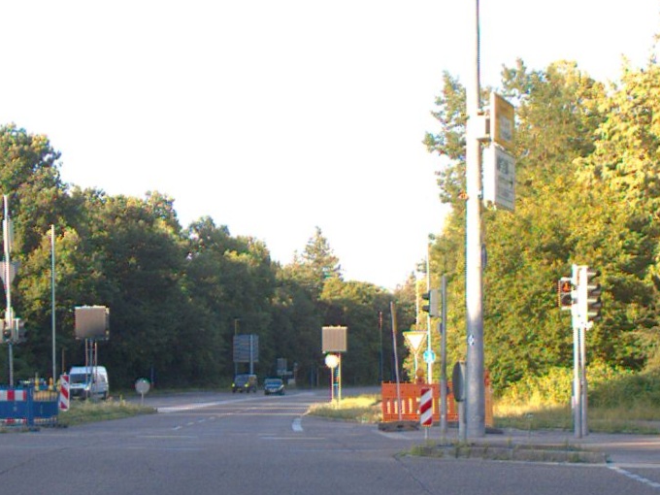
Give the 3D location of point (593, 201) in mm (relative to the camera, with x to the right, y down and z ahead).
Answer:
(10574, -1744, 63961)

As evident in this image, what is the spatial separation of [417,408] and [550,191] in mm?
33442

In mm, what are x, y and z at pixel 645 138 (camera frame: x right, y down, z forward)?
(13692, -4470, 69553)

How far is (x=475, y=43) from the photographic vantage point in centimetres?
3472

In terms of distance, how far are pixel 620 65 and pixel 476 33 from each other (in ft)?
114

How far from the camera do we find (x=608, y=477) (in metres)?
18.9

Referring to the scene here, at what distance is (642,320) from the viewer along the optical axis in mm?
62612

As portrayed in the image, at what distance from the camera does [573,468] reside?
20.7 meters

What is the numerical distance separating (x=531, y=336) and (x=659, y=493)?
43.6m

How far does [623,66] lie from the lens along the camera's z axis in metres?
68.0

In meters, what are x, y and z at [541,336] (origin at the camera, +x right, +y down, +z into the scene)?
(7.98, 3.22, 59.85)

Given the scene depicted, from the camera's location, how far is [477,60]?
3470 centimetres

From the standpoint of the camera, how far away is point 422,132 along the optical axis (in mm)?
80543

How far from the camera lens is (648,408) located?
48.5 m

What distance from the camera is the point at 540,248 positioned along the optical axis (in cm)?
6262
